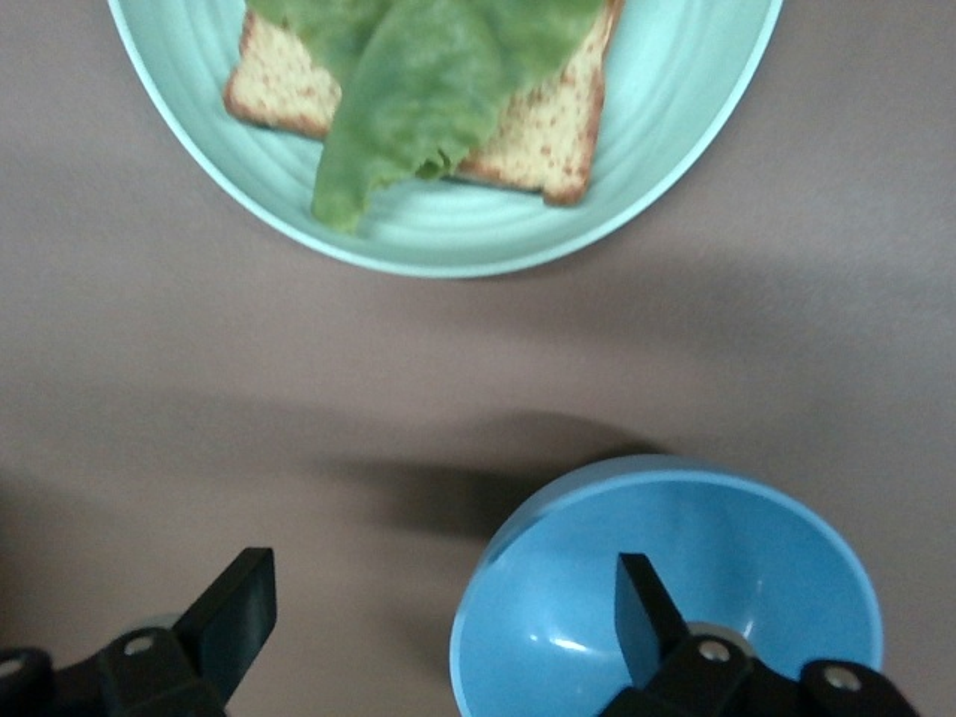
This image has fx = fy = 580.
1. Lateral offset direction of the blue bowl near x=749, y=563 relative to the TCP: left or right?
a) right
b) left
a
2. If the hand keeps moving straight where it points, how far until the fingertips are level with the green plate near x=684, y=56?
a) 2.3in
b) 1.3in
b
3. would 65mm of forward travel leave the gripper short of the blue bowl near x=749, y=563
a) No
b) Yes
a
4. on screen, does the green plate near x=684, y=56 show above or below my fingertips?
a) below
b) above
b
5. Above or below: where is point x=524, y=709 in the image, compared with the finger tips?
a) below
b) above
a
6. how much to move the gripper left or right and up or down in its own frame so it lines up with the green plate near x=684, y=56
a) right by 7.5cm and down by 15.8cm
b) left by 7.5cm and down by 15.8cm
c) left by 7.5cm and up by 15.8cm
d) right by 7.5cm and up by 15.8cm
d
